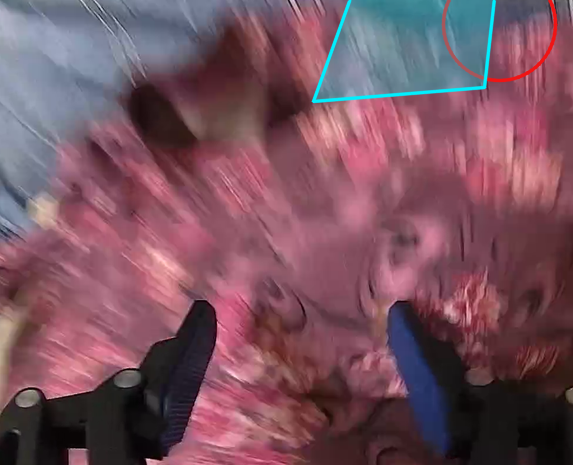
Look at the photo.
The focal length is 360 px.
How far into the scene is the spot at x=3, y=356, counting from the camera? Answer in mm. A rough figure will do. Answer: 254 millimetres
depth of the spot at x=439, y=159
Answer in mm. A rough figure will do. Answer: 144 millimetres
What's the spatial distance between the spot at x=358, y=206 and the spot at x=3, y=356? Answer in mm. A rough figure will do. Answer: 343 millimetres
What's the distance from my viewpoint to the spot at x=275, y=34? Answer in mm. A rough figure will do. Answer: 192 millimetres
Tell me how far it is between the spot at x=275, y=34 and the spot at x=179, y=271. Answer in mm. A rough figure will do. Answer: 147 millimetres
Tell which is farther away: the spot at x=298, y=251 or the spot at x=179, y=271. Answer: the spot at x=179, y=271
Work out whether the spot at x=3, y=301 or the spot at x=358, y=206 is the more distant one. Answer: the spot at x=3, y=301
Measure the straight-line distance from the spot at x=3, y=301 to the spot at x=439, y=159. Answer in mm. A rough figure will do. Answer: 412 millimetres
